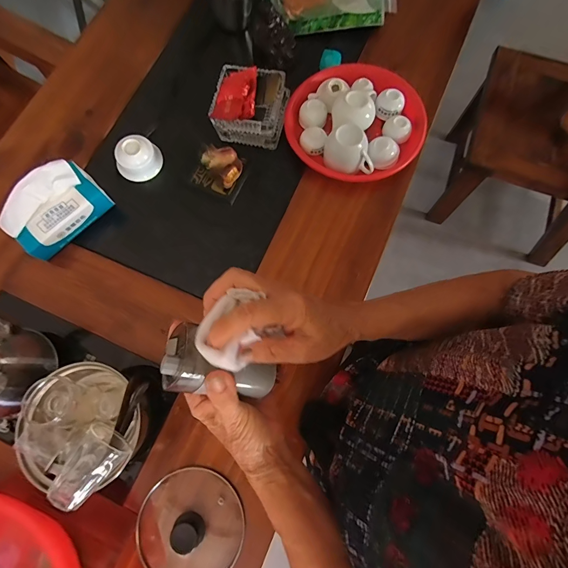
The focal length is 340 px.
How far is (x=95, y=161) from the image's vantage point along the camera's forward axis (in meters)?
0.662

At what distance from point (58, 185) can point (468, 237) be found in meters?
1.331

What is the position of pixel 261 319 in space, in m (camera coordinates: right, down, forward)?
(-0.017, 0.027, 0.250)

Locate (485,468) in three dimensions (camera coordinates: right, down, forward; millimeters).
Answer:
(121, 112, 203)

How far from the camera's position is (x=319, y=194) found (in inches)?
23.71

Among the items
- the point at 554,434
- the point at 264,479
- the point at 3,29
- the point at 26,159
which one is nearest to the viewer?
the point at 554,434

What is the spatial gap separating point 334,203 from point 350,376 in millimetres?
319

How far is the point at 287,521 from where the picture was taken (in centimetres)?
29.4

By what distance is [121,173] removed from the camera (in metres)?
0.638

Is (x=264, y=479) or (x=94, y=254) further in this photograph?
(x=94, y=254)

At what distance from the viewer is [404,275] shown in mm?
1814

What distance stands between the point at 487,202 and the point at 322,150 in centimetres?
104.6

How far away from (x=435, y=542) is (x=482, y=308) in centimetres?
19.9

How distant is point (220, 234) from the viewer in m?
0.601

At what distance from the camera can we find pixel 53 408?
0.456 meters

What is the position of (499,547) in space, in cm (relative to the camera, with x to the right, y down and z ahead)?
(11.5, 14.0, 17.9)

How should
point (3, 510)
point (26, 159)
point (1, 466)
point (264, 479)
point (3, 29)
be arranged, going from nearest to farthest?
1. point (264, 479)
2. point (3, 510)
3. point (1, 466)
4. point (26, 159)
5. point (3, 29)

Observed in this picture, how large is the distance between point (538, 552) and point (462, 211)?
4.524 feet

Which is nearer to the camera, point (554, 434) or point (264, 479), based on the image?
point (554, 434)

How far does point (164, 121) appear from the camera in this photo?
2.154 feet

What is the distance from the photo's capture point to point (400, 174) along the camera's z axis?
0.593 metres

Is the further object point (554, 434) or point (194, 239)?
point (194, 239)

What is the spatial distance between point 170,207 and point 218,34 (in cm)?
42.5
